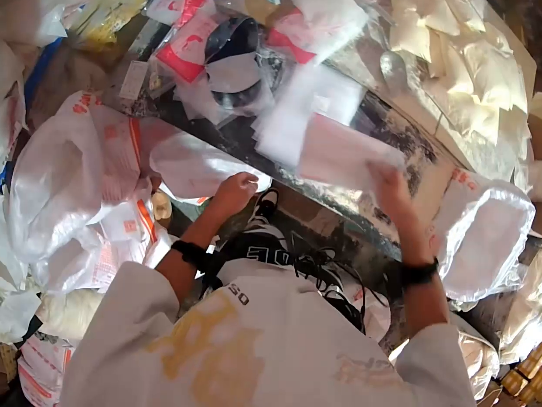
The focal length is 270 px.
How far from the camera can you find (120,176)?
82.4 centimetres

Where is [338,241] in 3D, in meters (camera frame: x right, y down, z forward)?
(0.387, 0.216, 1.501)

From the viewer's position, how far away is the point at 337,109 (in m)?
0.73

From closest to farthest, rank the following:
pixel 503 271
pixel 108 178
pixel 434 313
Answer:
pixel 434 313
pixel 503 271
pixel 108 178

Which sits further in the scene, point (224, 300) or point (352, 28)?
point (352, 28)

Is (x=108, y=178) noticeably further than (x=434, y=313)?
Yes

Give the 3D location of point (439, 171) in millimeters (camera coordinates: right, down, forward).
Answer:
(563, -110, 773)

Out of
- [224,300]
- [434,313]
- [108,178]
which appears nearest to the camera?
[224,300]

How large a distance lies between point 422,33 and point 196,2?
72.5 centimetres

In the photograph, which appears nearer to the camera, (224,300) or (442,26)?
(224,300)

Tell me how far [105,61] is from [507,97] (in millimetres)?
1425

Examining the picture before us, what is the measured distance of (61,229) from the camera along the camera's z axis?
553 mm

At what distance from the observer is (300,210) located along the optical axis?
149.1cm

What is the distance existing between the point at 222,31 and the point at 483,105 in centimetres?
85.8

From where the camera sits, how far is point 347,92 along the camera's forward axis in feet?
2.32

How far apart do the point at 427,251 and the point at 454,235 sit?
1.030ft

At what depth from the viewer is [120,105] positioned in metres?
0.72

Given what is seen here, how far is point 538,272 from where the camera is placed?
0.79 meters

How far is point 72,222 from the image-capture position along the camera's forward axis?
583mm

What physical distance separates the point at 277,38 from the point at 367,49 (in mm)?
278

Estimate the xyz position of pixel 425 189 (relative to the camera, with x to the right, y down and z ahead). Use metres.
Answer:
(0.508, -0.045, 0.782)

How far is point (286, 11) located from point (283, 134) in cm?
38.6

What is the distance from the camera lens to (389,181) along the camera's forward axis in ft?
1.46
